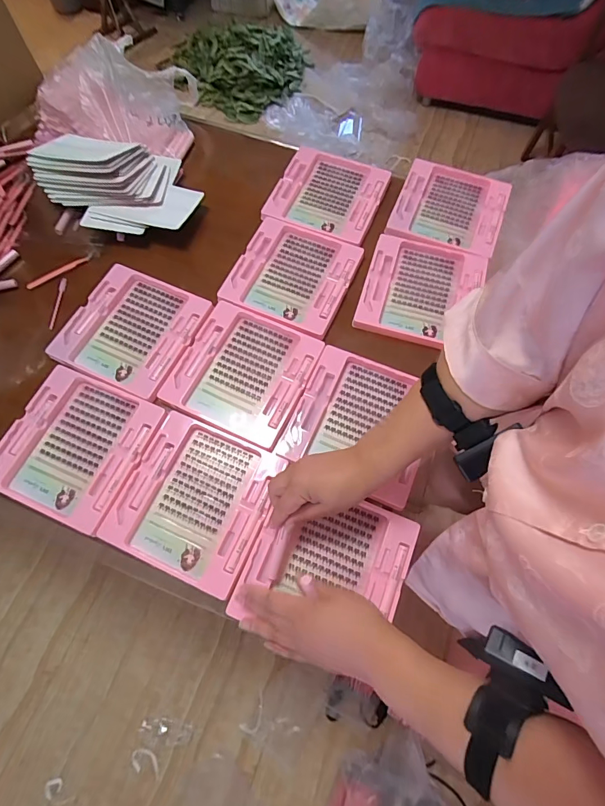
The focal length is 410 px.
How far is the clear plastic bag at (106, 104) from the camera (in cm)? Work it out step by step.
Edge pixels: (43, 80), (197, 100)
Real span ≈ 29.9 cm
Span in pixels = √((197 - 43)² + (100 - 80)²) = 155 px
Depth = focal length · real span / span in pixels = 410 · 29.9 / 155 = 79.1 cm
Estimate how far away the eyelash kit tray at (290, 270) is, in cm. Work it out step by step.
Edge pixels: (239, 257), (343, 298)
Real span ≈ 19.1 cm
Span in pixels = √((343 - 239)² + (298 - 257)²) = 112 px
Depth = focal length · real span / span in pixels = 410 · 19.1 / 112 = 69.9 cm
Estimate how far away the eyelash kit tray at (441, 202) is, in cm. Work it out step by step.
Edge pixels: (398, 195), (502, 223)
Real span ≈ 19.9 cm
Span in pixels = √((502 - 398)² + (223 - 195)²) = 108 px
Depth = focal length · real span / span in pixels = 410 · 19.9 / 108 = 75.5 cm
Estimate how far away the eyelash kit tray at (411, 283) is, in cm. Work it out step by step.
Edge pixels: (373, 253), (484, 282)
Real span ≈ 19.3 cm
Span in pixels = √((484 - 373)² + (282 - 253)²) = 115 px
Depth = focal length · real span / span in pixels = 410 · 19.3 / 115 = 68.8 cm
